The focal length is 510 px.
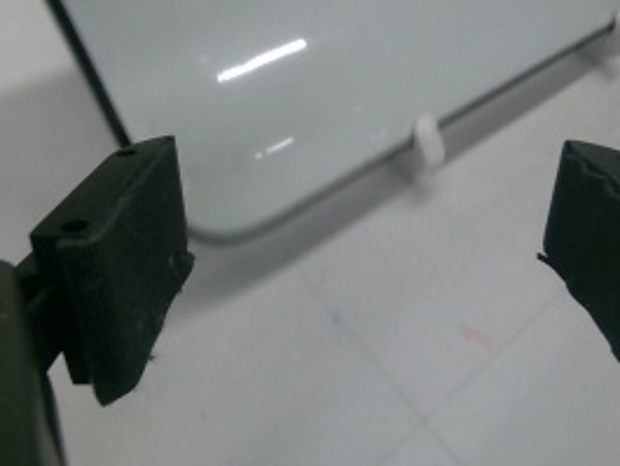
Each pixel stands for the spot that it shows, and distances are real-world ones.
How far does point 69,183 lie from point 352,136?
12.4 centimetres

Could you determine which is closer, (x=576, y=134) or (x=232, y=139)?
(x=232, y=139)

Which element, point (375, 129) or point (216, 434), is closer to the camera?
point (216, 434)

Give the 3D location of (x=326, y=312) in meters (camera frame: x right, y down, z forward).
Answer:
(0.007, 0.032, 0.203)

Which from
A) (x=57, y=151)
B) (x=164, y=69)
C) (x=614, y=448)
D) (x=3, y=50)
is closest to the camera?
(x=164, y=69)

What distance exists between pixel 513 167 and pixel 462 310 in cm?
8.9

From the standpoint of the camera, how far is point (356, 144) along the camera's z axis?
205 millimetres

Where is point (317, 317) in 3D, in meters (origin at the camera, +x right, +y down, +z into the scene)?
(0.003, 0.033, 0.202)

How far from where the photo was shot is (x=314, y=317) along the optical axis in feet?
0.662

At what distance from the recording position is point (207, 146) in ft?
0.569

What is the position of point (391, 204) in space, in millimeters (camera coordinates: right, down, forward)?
(38, -13, 234)

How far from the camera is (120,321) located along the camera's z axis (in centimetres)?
7.7

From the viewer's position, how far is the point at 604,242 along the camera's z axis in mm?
85

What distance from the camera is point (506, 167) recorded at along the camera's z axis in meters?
0.253

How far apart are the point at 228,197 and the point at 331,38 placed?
72mm

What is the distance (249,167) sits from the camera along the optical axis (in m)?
0.183

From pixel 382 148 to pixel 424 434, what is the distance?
0.112 meters

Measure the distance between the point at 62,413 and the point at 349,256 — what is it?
12.0 cm

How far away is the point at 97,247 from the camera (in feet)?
0.235

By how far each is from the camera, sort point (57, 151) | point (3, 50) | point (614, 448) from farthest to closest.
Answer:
point (3, 50) > point (57, 151) > point (614, 448)

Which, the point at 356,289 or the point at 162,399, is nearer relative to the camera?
the point at 162,399

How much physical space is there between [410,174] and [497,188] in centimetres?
4.4

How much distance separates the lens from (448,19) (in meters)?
0.218
